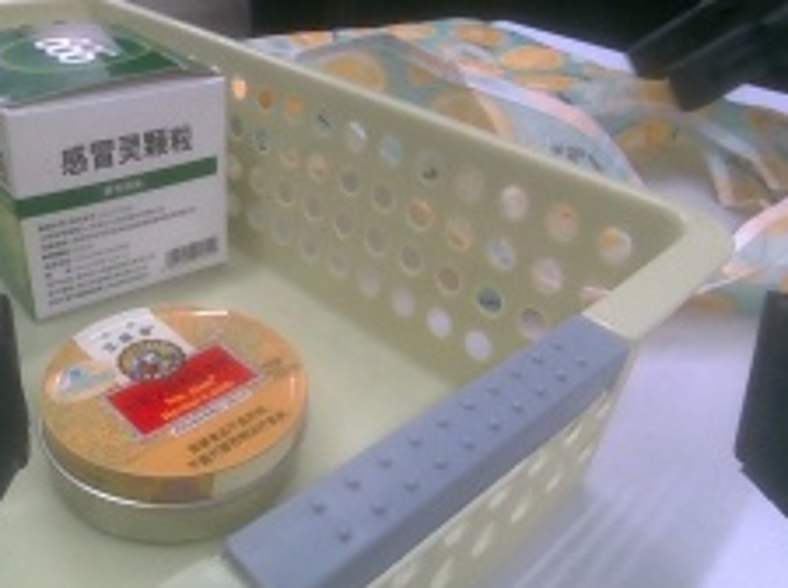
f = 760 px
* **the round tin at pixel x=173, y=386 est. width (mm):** 65
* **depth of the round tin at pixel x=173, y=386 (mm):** 200
